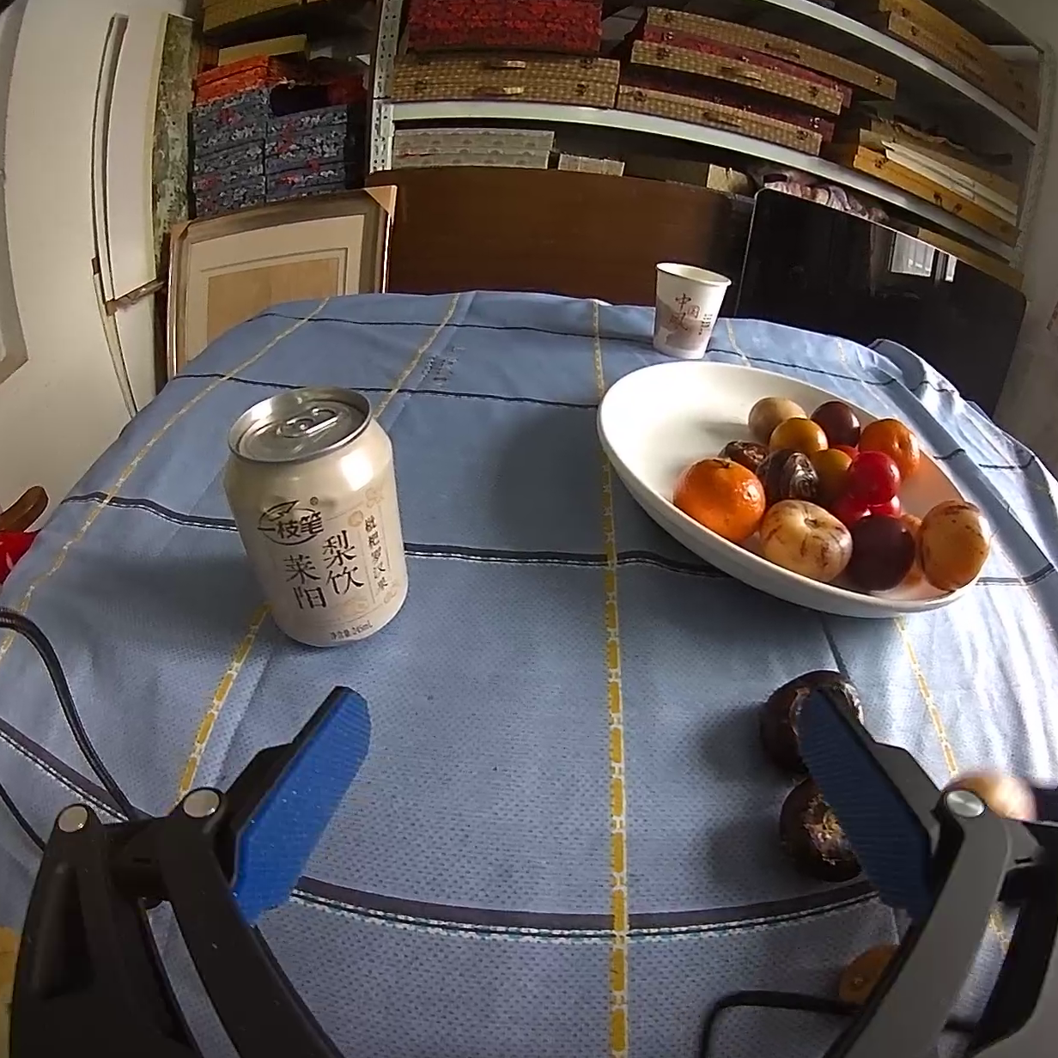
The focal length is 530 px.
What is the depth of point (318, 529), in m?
0.16
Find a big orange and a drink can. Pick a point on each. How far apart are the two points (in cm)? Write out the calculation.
Big orange: pixel (726, 497), depth ≈ 23.9 cm
Drink can: pixel (311, 466), depth ≈ 15.0 cm
Offset in the image plane ≈ 15.3 cm
Depth offset = 23.9 - 15.0 = 8.9 cm
Distance = sqrt(offset in the image plane^2 + depth offset^2) = sqrt(15.3^2 + 8.9^2) = 17.7 cm
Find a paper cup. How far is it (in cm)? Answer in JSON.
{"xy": [687, 292], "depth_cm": 44.3}
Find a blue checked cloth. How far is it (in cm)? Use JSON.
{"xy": [449, 932], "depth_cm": 12.6}
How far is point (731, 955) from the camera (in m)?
0.13
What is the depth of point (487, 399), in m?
0.37
